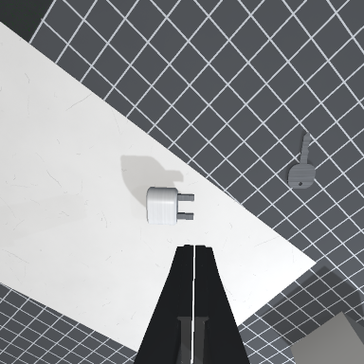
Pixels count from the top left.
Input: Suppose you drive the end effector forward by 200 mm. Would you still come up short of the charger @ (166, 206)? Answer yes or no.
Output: No.
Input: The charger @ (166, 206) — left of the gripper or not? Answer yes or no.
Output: Yes.
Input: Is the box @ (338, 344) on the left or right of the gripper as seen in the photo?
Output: Right.
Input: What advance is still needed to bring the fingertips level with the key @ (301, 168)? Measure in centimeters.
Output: 12.3 cm.
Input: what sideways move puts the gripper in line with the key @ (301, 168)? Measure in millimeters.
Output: 109 mm right.
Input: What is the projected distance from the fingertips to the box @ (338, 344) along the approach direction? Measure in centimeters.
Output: 9.0 cm.
